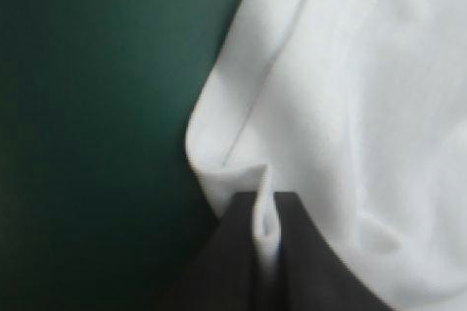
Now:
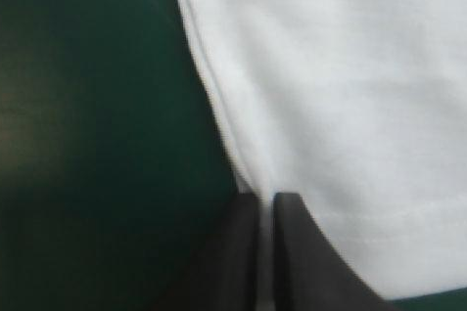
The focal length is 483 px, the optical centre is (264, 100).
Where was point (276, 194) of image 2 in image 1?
moved
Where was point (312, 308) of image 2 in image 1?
on the gripper
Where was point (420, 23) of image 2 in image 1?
out of view
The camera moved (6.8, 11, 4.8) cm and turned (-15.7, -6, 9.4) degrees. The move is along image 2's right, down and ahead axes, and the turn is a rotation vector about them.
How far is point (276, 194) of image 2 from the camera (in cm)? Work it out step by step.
Same point in image 1: it moved, so can't triangulate
Estimated depth ≈ 11.6 cm
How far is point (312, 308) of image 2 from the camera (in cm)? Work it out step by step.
Same point in image 1: it moves with the camera, so can't triangulate
Estimated depth ≈ 7.0 cm
